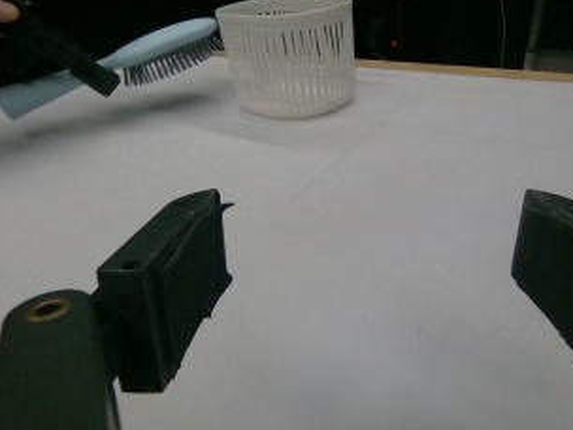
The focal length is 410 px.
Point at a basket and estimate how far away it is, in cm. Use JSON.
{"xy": [285, 33], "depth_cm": 33.9}
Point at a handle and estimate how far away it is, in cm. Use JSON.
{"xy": [19, 97], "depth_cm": 37.8}
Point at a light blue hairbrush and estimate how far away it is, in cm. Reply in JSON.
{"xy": [168, 49], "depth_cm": 41.1}
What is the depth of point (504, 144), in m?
0.313
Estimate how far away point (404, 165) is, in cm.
30.0
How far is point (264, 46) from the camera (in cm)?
35.0
